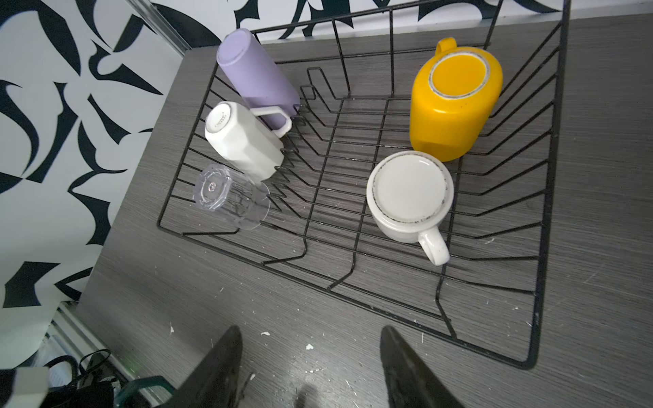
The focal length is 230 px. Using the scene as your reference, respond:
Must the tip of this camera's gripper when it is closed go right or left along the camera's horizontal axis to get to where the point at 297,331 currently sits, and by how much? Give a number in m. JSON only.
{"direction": "left", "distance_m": 0.026}

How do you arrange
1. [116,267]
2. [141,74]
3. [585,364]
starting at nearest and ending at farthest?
[585,364] → [116,267] → [141,74]

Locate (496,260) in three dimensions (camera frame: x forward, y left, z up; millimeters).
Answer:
(274, -219, -61)

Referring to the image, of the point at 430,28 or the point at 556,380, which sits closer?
the point at 556,380

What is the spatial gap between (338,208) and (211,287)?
271 millimetres

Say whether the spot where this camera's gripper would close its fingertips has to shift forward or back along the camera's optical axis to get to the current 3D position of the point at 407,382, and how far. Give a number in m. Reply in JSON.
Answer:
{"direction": "back", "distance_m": 0.024}

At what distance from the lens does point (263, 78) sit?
1.071 feet

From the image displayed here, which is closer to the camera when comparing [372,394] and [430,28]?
[372,394]

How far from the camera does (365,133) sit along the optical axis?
37.4 centimetres

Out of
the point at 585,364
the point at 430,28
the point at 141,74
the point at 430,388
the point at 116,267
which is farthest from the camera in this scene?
the point at 141,74

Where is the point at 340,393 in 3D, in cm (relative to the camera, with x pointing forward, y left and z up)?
(30.0, -3.5, -23.1)

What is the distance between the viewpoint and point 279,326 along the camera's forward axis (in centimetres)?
35.1

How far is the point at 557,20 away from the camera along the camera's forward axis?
1.055 ft

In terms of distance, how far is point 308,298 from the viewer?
344 mm

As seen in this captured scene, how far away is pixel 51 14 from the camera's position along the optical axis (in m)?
0.450

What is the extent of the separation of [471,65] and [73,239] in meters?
0.831

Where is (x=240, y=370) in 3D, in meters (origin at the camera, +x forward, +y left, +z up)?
(0.069, 0.022, -0.046)

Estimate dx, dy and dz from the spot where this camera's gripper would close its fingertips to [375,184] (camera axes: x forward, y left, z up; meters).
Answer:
(0.148, -0.065, 0.072)

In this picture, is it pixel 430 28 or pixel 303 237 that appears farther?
pixel 430 28

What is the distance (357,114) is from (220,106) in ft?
0.711

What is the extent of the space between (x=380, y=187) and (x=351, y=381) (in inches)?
9.49

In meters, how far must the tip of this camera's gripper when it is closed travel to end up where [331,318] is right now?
0.253

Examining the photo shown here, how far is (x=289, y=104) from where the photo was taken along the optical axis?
0.375 meters

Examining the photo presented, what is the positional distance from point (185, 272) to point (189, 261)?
0.021 meters

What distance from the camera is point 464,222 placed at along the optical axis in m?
0.296

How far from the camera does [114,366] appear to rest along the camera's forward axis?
450 millimetres

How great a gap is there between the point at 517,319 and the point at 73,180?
0.850 m
